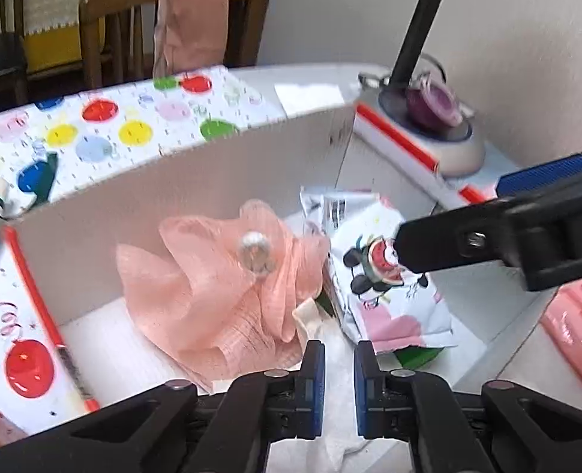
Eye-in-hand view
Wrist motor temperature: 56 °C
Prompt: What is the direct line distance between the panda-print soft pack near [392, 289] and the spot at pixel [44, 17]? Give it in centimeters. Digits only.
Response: 173.5

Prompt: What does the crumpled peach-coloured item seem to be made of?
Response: Thin, sheer fabric

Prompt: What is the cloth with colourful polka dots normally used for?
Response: It is normally used to cover and protect a table.

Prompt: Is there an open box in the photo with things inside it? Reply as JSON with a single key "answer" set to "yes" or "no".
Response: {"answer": "yes"}

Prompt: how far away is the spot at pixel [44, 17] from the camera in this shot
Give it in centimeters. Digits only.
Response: 138.1

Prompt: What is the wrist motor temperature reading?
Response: 56 °C

